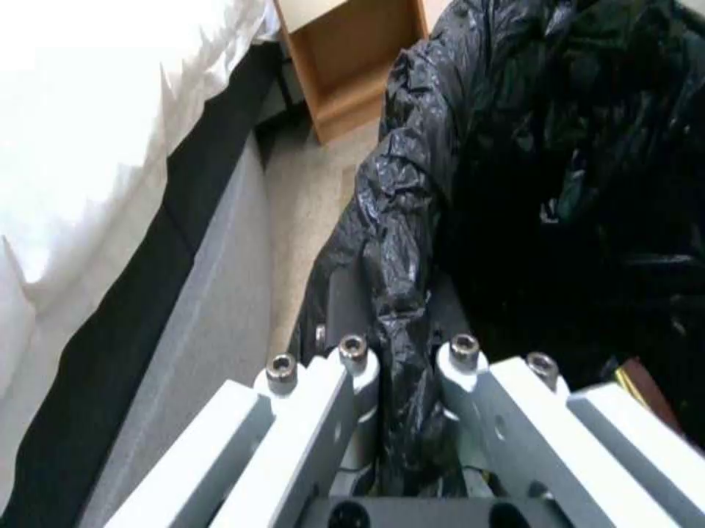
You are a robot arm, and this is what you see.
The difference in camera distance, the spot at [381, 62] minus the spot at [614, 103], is 1123 millimeters.
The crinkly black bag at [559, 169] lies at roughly 185 millimeters from the camera.
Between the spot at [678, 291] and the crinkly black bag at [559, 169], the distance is 82 millimeters.
